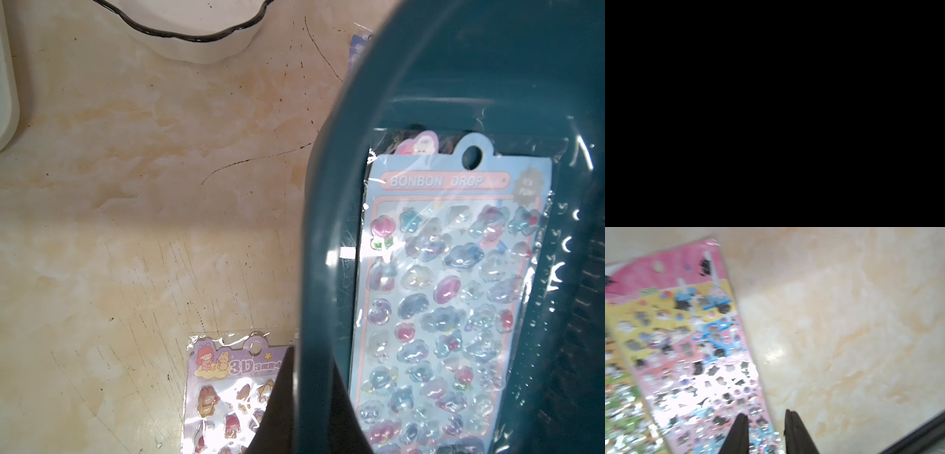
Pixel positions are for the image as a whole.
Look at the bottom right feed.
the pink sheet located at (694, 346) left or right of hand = left
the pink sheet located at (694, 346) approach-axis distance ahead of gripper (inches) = 2.8
